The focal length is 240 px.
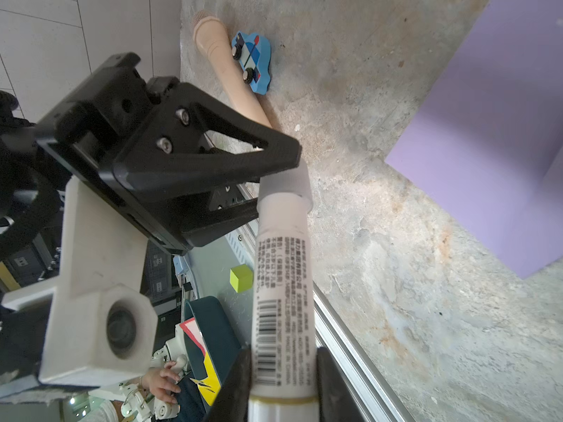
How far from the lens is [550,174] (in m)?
0.13

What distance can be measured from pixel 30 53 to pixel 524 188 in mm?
739

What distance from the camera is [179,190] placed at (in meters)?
0.11

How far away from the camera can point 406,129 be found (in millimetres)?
177

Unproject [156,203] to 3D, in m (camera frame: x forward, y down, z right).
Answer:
(0.124, -0.003, -0.066)

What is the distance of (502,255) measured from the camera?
14.2cm

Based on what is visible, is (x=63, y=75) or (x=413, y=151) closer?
(x=413, y=151)

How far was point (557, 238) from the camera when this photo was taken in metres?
0.13

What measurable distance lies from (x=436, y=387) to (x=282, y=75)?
0.32m

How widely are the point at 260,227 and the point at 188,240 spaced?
0.202 ft

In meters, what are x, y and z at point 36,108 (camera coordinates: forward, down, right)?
(0.508, -0.202, -0.517)

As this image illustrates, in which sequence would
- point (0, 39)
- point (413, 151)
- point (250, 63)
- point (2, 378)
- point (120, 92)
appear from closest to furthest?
1. point (2, 378)
2. point (120, 92)
3. point (413, 151)
4. point (250, 63)
5. point (0, 39)

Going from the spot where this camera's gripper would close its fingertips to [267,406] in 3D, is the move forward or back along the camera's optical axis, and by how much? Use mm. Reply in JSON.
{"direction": "back", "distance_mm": 21}

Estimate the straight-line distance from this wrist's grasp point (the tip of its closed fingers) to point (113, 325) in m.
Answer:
0.07

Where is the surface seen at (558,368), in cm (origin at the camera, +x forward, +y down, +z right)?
(13.1, 8.3, 15.7)

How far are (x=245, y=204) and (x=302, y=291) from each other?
0.07m

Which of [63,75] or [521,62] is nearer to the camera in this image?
[521,62]

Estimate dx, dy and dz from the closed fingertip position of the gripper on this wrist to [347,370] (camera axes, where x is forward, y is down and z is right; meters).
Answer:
(0.167, 0.112, 0.077)

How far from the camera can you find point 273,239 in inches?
3.83

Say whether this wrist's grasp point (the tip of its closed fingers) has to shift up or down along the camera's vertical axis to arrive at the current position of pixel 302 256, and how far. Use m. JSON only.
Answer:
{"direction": "up", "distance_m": 0.039}

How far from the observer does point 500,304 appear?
5.83 inches

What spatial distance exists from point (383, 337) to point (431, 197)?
130 millimetres

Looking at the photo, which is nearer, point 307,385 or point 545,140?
point 307,385

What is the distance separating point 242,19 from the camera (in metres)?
0.33

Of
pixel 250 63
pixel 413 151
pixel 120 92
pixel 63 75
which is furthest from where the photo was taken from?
pixel 63 75

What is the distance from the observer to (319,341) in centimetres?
28.9

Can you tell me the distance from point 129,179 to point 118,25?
23.10 inches
